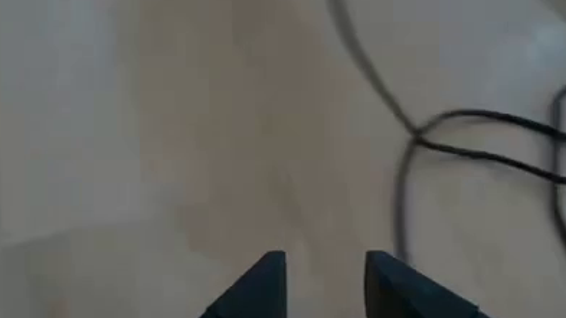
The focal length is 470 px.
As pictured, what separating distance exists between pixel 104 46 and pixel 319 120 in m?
0.084

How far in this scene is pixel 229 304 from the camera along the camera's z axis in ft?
0.246

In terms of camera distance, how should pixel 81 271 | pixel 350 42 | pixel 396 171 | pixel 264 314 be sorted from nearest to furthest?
pixel 264 314 → pixel 81 271 → pixel 396 171 → pixel 350 42

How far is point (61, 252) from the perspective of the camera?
0.133 metres

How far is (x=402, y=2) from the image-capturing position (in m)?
0.194

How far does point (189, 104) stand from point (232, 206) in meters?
0.042

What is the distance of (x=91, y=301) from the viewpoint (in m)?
0.126

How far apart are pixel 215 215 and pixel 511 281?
0.294ft

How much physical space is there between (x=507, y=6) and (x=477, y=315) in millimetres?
164

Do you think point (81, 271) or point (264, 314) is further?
point (81, 271)

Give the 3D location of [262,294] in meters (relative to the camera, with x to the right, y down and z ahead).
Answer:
(-0.003, 0.023, 0.079)

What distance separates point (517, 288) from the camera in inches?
5.26

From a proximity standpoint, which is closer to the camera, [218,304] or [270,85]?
[218,304]

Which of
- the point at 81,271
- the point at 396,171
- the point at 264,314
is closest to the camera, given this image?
the point at 264,314

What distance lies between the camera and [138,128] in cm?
15.6

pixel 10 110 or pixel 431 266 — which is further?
pixel 10 110

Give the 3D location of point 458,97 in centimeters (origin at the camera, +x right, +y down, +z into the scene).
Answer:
(6.3, -2.2, 17.0)

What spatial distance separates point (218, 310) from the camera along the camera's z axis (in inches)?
2.85

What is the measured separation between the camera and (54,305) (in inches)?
4.91

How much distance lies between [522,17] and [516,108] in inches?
1.89

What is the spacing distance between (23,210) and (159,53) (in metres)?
0.072

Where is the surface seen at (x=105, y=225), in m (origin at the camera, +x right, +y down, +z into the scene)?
(-0.053, 0.020, 0.138)

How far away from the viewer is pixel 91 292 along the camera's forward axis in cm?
12.7
